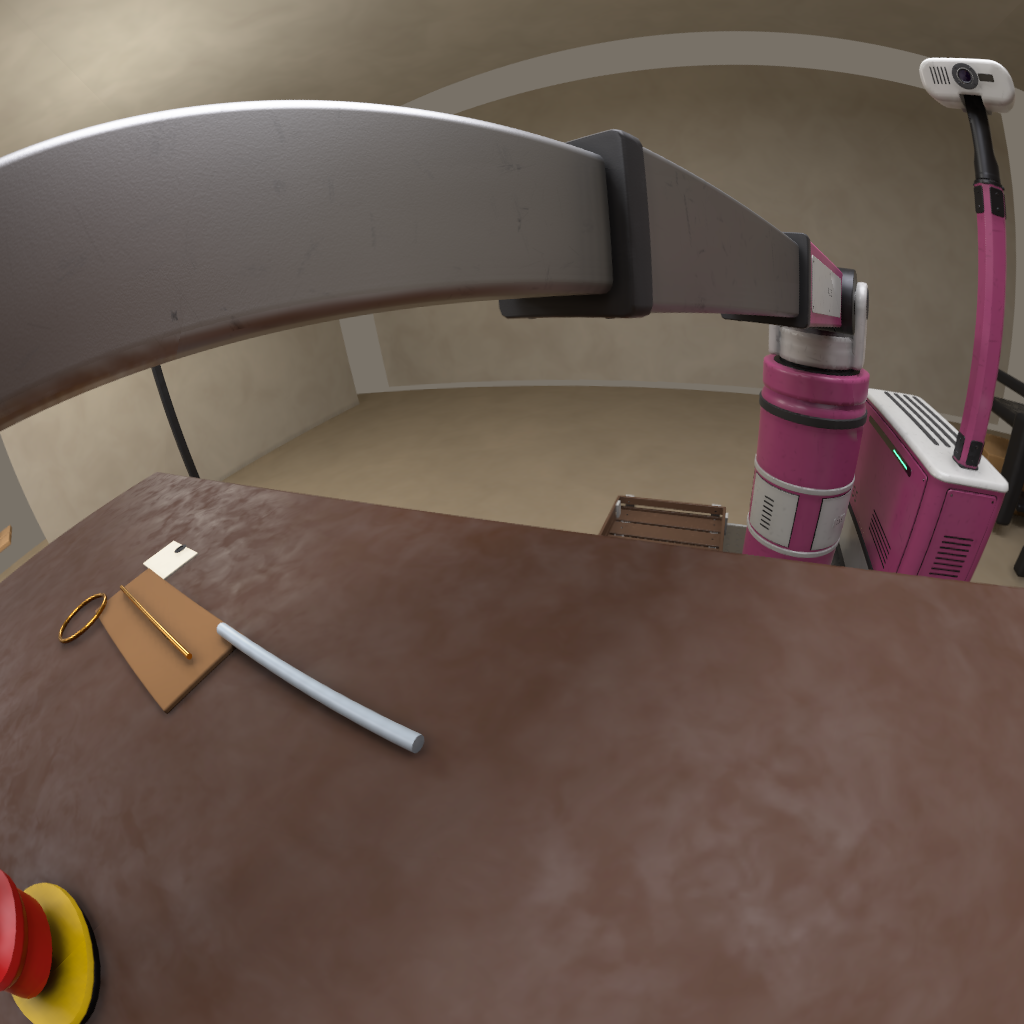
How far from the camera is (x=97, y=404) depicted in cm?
198.0

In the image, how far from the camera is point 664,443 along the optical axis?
7.751 feet

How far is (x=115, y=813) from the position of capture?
0.165m

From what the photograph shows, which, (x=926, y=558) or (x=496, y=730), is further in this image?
(x=926, y=558)

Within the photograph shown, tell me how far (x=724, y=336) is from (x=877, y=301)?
134.3 centimetres

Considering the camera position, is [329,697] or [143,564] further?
[143,564]

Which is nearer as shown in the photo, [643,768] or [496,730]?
[643,768]

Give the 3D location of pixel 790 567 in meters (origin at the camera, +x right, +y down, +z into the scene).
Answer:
(0.224, 0.045, 0.307)

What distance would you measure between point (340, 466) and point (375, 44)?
9.166 feet

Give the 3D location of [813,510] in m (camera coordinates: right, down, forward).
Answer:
(0.578, -0.003, 0.715)

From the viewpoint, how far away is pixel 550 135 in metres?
2.695

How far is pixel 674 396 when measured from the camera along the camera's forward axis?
3.093 m

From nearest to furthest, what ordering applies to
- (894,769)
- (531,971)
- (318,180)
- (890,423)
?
(318,180)
(531,971)
(894,769)
(890,423)

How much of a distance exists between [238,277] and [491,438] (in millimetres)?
2730

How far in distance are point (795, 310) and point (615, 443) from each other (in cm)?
212.2

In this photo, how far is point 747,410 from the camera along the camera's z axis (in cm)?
268.9

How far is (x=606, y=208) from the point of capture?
152mm

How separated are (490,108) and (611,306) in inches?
167.10

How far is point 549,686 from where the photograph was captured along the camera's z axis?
25.6 centimetres

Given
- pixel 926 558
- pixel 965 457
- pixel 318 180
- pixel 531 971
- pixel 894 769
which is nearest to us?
pixel 318 180

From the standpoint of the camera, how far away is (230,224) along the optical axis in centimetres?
7.3

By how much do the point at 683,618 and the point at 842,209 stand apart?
369.4 cm

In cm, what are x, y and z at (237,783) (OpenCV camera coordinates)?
(-17.1, 16.9, 20.3)
